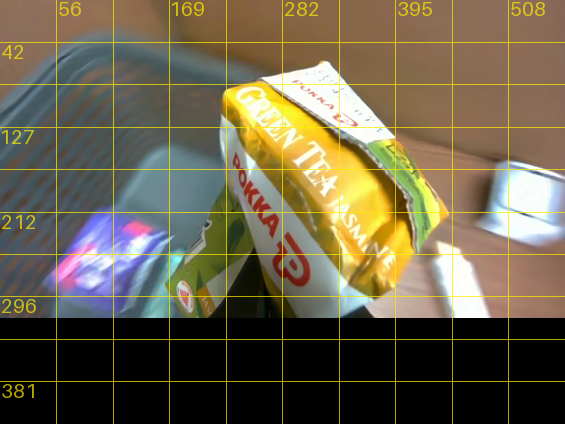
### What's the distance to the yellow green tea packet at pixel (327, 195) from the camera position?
6.4 centimetres.

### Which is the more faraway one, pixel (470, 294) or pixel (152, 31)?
Pixel (152, 31).

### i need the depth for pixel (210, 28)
62.4 centimetres.

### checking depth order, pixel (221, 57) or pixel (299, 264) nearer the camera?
Pixel (299, 264).

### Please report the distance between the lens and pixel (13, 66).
44.9 centimetres.

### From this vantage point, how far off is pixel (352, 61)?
55.3 centimetres.

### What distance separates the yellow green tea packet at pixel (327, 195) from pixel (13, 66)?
60.3 centimetres.

